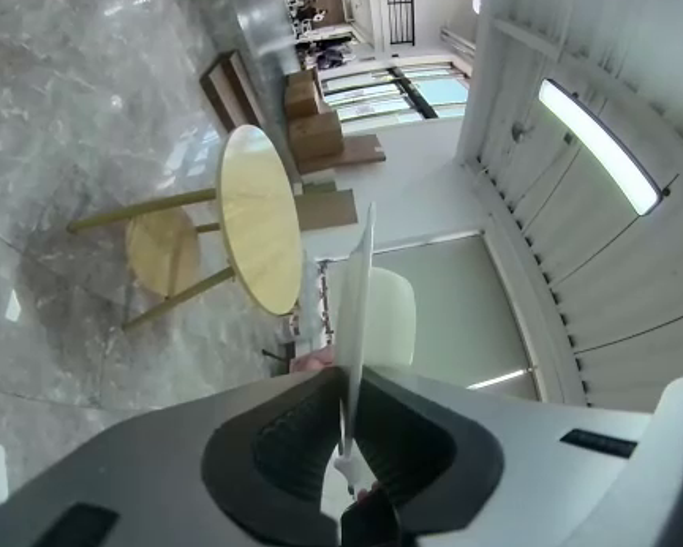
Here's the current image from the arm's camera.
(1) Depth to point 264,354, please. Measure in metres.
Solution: 1.93 metres
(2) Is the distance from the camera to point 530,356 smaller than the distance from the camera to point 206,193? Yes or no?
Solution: No
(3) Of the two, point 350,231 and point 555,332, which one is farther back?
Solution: Point 350,231
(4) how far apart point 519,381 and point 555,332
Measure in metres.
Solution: 0.62 metres
